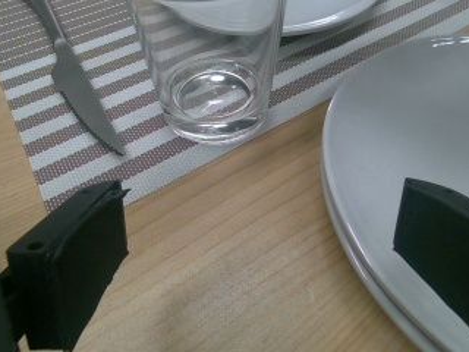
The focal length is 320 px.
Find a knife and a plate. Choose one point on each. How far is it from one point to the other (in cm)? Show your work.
Knife: at (71, 79), depth ≈ 20.8 cm
Plate: at (431, 118), depth ≈ 18.0 cm
Gap in the image plane ≈ 22.1 cm
Depth gap = 20.8 - 18.0 = 2.8 cm
Straight-line distance = √(gap in the image plane² + depth gap²) = √(22.1² + 2.8²) = 22.3 cm
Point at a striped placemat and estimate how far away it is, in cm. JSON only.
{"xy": [74, 163], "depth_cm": 17.5}
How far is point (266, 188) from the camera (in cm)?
16.4
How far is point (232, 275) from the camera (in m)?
0.139
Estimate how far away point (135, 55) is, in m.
0.229
